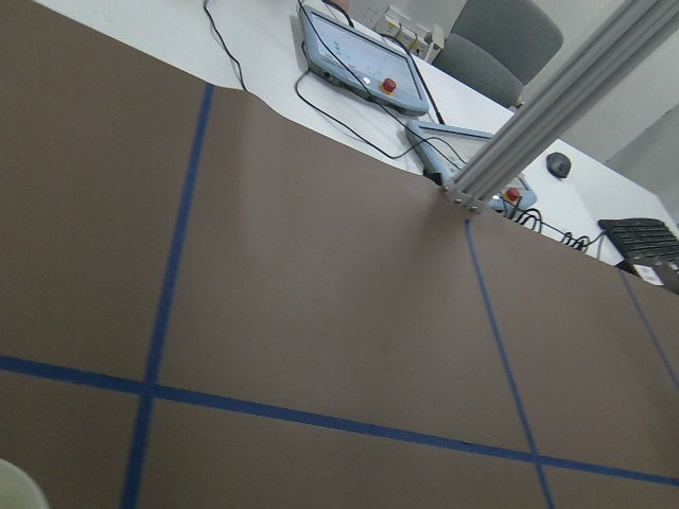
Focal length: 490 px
1. Of the point at (445,108) and the point at (543,400), which has the smaller depth?
point at (543,400)
2. Report the depth value at the point at (640,116). Give it in cm.
227
3. Measure the point at (352,344) to the point at (445,108), straight line. Give it in cm.
91
4. Would the point at (352,344) be farther from the viewpoint than the point at (676,457)?
no
5. What's the range from the camera to the point at (495,451)? Give it in cm.
50
6. Depth estimate for the point at (120,79), please. Give it in cm.
53
